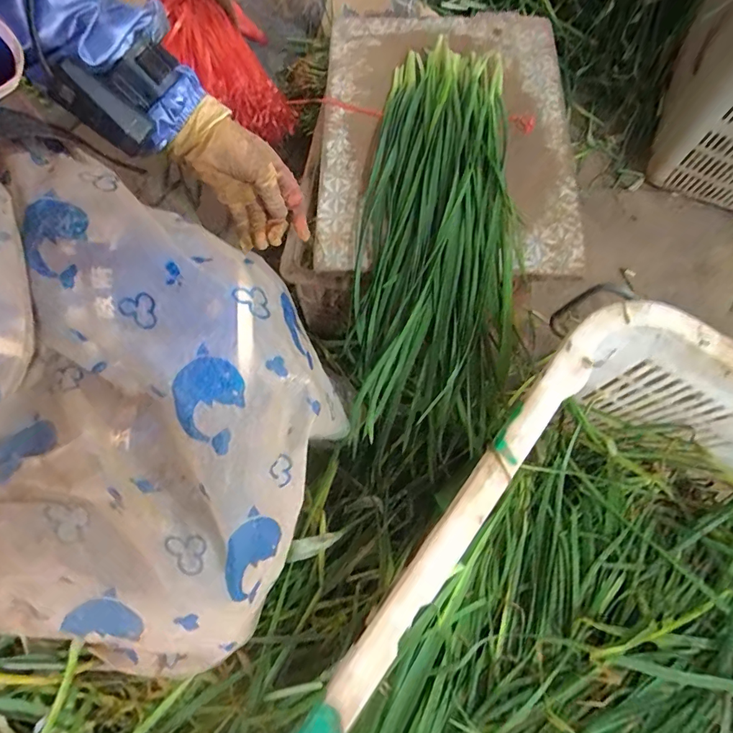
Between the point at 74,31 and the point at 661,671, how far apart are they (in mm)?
732

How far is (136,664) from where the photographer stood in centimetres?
33.3

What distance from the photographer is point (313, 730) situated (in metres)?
0.298

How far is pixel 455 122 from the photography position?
0.522 metres

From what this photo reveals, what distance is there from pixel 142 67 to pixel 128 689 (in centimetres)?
54.0

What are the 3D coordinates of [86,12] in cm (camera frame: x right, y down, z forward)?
(-20.7, -26.2, 32.8)

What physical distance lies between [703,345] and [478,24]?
0.553 meters

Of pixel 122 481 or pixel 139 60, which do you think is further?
pixel 139 60

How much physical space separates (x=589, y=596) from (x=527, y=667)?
0.327ft

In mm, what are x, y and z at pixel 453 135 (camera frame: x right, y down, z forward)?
(102, -272, 521)

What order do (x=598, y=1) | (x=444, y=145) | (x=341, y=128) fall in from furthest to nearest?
(x=598, y=1) > (x=341, y=128) > (x=444, y=145)

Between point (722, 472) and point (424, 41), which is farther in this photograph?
point (424, 41)

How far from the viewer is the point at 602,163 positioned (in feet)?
2.671

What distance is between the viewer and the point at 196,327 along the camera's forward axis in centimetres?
28.7

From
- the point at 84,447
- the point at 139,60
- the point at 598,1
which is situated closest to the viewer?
the point at 84,447

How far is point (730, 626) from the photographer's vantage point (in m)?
0.435

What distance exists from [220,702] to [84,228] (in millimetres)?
424

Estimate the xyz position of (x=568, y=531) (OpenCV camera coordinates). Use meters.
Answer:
(0.230, 0.188, 0.507)

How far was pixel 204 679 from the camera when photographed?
1.367ft

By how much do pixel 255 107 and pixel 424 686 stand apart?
0.803m

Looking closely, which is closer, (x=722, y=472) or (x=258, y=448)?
(x=258, y=448)

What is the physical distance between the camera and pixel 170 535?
274mm

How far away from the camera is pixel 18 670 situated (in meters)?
0.388
